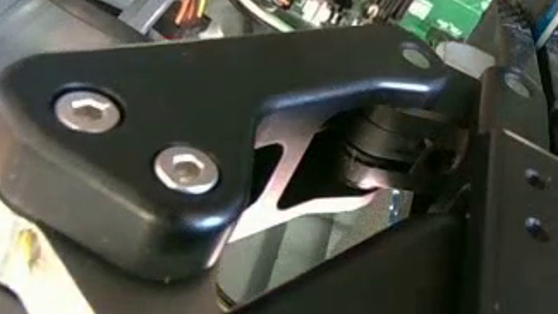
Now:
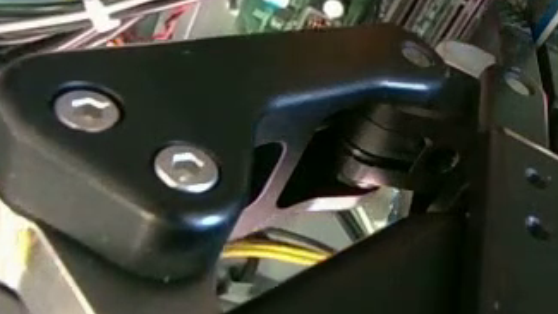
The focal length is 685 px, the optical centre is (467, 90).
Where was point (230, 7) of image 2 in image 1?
out of view
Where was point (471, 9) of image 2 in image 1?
out of view
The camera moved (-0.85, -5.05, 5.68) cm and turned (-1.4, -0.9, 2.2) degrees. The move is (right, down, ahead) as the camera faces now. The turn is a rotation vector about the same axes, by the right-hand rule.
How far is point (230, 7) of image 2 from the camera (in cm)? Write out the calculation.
Match in image 1: out of view, so can't triangulate
Estimated depth ~ 21.0 cm
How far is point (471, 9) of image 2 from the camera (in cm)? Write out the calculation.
Match in image 1: out of view, so can't triangulate
Estimated depth ~ 19.5 cm
